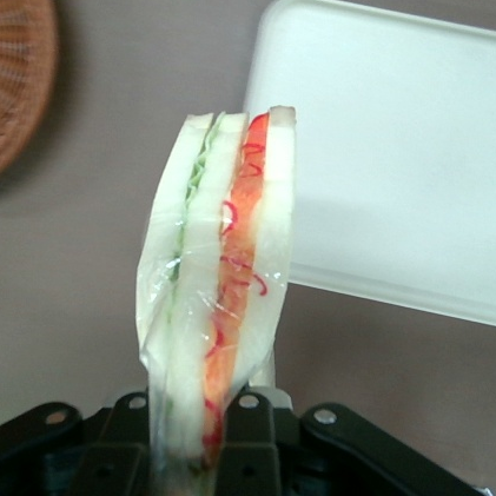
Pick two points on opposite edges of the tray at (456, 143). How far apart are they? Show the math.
Actual size ≈ 26.7 cm
Opposite edges: (407, 305), (461, 27)
Apparent size = sqrt((461 - 407)^2 + (305 - 27)^2) = 283 px
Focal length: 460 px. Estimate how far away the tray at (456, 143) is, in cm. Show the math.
Distance from the camera = focal length * actual size / apparent size = 460 * 26.7 / 283 = 43.4 cm
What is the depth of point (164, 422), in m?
0.116
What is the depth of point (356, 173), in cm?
43.9
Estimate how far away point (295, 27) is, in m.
0.420
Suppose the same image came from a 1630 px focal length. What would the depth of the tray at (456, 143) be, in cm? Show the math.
Distance from the camera = focal length * actual size / apparent size = 1630 * 26.7 / 283 = 153.8 cm
